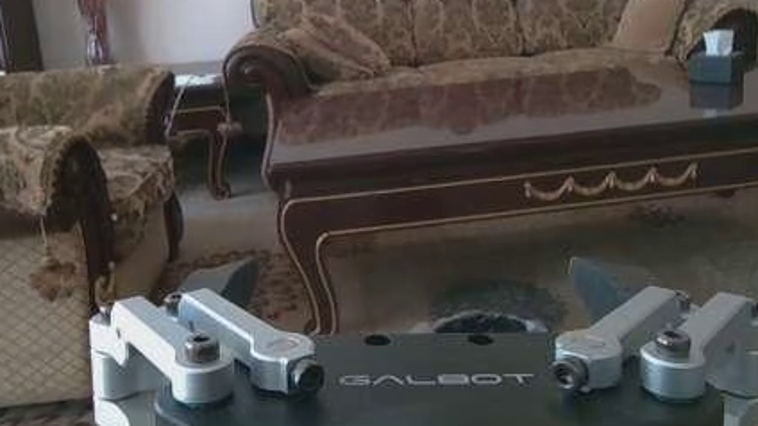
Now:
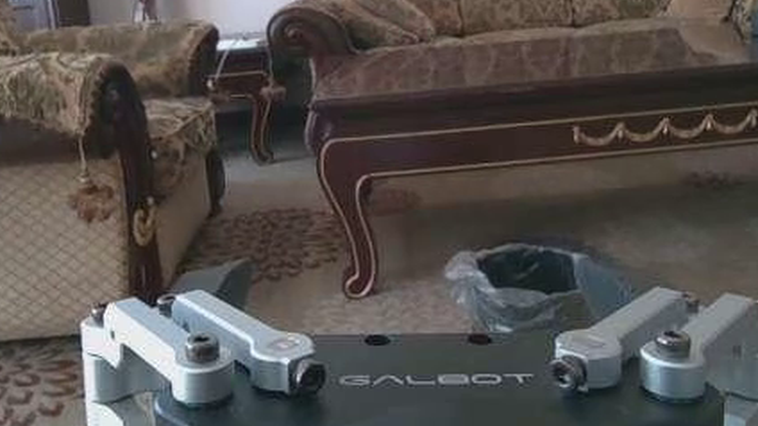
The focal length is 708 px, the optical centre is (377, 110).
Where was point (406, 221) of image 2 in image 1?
[364, 263]
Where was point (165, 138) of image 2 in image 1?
[125, 199]
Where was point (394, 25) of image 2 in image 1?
[349, 61]
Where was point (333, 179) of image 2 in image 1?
[293, 238]
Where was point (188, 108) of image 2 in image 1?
[146, 160]
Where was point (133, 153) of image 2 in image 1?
[93, 220]
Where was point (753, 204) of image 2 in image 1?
[694, 241]
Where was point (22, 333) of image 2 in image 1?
out of view
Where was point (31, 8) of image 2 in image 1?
out of view
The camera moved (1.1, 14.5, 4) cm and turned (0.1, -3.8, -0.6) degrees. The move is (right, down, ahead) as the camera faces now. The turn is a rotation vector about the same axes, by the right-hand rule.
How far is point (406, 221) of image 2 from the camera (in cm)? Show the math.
Match in image 1: (364, 263)
Lens distortion: small
Corrected for the turn = (364, 263) rotated by (-0.1, 3.8, 0.6) degrees = (409, 265)
Disparity in y = 265 - 221 = 44 px
Pixels from centre = 265 - 110 = 155 px
Depth = (focal length · move down - pixels from centre · move ahead) / disparity = (708 · 14.5 - 155 · 4) / 44 = (10266 - 620) / 44 = 9646 / 44 = 219.2 cm
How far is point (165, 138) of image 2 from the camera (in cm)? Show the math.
Match in image 1: (125, 199)
Lens distortion: small
Corrected for the turn = (125, 199) rotated by (-0.1, 3.8, 0.6) degrees = (176, 196)
Disparity in y = 196 - 138 = 58 px
Pixels from centre = 196 - 110 = 86 px
Depth = (focal length · move down - pixels from centre · move ahead) / disparity = (708 · 14.5 - 86 · 4) / 58 = (10266 - 344) / 58 = 9922 / 58 = 171.1 cm
